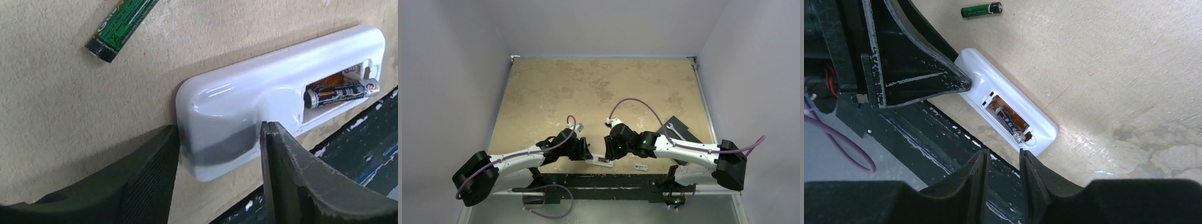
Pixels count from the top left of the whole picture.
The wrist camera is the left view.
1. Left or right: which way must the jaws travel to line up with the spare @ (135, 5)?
left
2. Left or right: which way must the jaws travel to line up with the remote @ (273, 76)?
right
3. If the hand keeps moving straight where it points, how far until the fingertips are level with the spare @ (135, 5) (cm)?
~1.0 centimeters
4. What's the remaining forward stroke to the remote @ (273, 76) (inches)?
~0.8 inches
